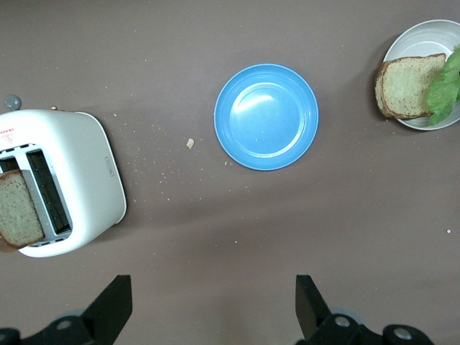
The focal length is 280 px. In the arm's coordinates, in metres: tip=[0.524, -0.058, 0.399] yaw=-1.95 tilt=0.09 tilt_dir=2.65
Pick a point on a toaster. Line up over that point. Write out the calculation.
Toaster: at (60, 149)
Spot straight below the gripper: (229, 170)
Gap right in the image: about -0.240 m
Gap up in the image: about 0.063 m
Image right, in the arm's axes = (cos(yaw), sin(yaw)) = (cos(-1.95), sin(-1.95)) = (-0.370, -0.929)
Image up, in the arm's axes = (-sin(yaw), cos(yaw)) = (0.929, -0.370)
Move = gap right * image right + gap up * image up = -0.240 * (-0.370, -0.929) + 0.063 * (0.929, -0.370) = (0.147, 0.200) m
Target = tip + move = (0.524, -0.058) + (0.147, 0.200) = (0.671, 0.142) m
Distance to move = sqrt(0.147^2 + 0.200^2) = 0.248 m
Lined up already (within 0.02 m)? 0.248 >= 0.02, so no
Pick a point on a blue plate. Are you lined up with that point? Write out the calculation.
Blue plate: at (266, 111)
Spot straight below the gripper: (229, 170)
Gap right in the image: about 0.074 m
Gap up in the image: about 0.114 m
Image right, in the arm's axes = (cos(yaw), sin(yaw)) = (cos(-1.95), sin(-1.95)) = (-0.370, -0.929)
Image up, in the arm's axes = (-sin(yaw), cos(yaw)) = (0.929, -0.370)
Move = gap right * image right + gap up * image up = 0.074 * (-0.370, -0.929) + 0.114 * (0.929, -0.370) = (0.079, -0.111) m
Target = tip + move = (0.524, -0.058) + (0.079, -0.111) = (0.603, -0.169) m
Distance to move = sqrt(0.079^2 + (-0.111)^2) = 0.136 m
Lined up (within 0.02 m)? 0.136 >= 0.02, so no
